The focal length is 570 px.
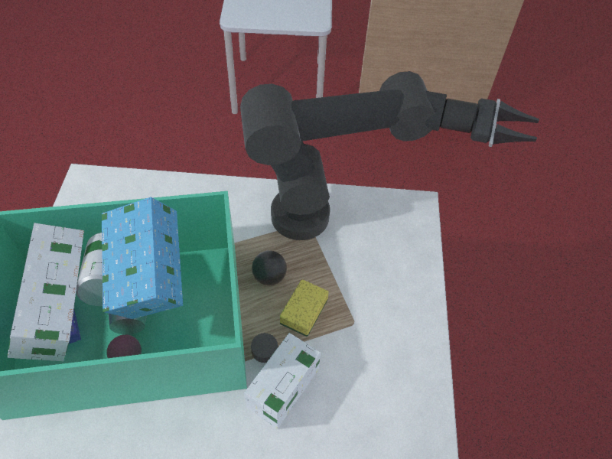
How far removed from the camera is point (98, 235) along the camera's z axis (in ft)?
3.214

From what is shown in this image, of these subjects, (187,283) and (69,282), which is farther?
(187,283)

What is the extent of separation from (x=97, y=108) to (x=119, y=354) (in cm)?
191.4

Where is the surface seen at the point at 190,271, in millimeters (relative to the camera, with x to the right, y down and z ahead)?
(-225, 81, 1107)

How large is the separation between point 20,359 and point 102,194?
0.380 metres

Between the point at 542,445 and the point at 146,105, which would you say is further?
the point at 146,105

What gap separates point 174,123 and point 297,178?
1.656 metres

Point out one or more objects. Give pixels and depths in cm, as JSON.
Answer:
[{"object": "box", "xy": [141, 259], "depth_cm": 86.5}, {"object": "sponge", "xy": [304, 307], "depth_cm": 103.4}]

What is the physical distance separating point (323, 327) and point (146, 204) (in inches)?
15.34

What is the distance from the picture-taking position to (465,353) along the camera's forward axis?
1941 mm

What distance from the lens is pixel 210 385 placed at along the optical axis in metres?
0.940

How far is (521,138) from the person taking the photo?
1066 mm

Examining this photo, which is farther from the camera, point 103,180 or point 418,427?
point 103,180

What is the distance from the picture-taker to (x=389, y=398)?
38.39 inches

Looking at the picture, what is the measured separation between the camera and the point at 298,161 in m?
1.010

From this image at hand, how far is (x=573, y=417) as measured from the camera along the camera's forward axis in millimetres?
1823

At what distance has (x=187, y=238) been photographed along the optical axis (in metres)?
1.096

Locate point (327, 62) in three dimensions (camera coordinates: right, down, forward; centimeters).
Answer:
(10.4, -82.8, 282.7)
